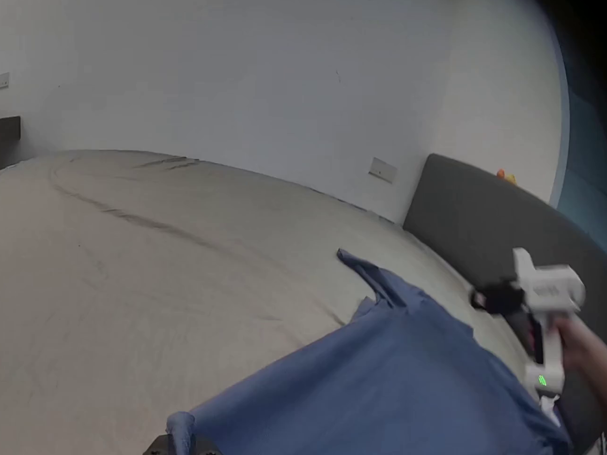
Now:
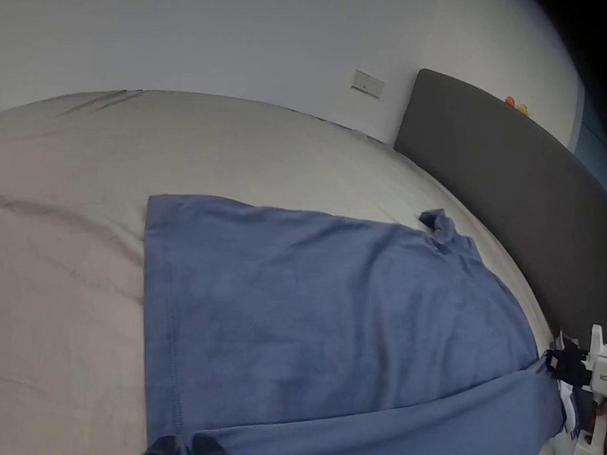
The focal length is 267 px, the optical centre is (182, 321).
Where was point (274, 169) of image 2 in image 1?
[296, 231]
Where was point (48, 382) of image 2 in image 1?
[171, 295]
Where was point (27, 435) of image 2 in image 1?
[159, 314]
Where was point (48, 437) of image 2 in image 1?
[171, 316]
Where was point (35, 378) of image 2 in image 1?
[163, 293]
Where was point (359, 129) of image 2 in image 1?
[372, 210]
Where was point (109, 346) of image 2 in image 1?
[205, 288]
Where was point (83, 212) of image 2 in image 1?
[178, 232]
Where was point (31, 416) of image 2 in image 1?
[161, 307]
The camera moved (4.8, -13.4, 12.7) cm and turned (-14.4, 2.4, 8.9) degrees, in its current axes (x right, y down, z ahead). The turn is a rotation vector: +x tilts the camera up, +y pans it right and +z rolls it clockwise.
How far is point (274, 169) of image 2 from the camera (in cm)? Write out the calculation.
Match in image 1: (296, 231)
Lens distortion: too large to triangulate
Estimated depth ≈ 35.2 cm
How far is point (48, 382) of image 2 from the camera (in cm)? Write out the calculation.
Match in image 1: (171, 295)
Lens distortion: too large to triangulate
Estimated depth ≈ 14.8 cm
